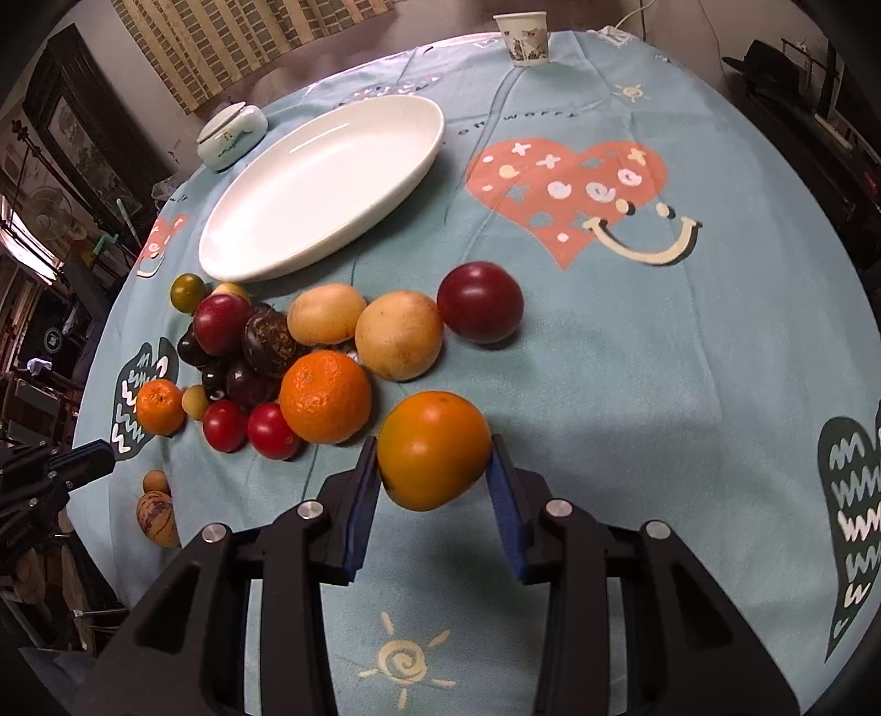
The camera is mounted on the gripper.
How far should the jaws open to grab the red fruit located at 478,297? Use a full sentence. The real-world width of the red fruit located at 478,297 is close to 40 mm.
How far would I have to move to get from the big orange located at 435,441 to the smaller orange located at 160,413 in a straight line? Use a full sentence. The distance separating the big orange located at 435,441 and the smaller orange located at 160,413 is roughly 227 mm.
I'm wondering how far the plate located at 337,175 is from the red fruit located at 478,297. Use a full sentence. The Euclidean distance from the red fruit located at 478,297 to the plate located at 337,175 measures 226 mm.
Which sits further from the lens, the plate located at 337,175 or the red fruit located at 478,297? Use a full sentence. Between the red fruit located at 478,297 and the plate located at 337,175, the one lying at greater depth is the plate.
Do you think the smaller orange located at 160,413 or the big orange located at 435,441 is closer to the camera? Use a full sentence. In this photo, of the smaller orange located at 160,413 and the big orange located at 435,441, the one closer to the camera is the big orange.
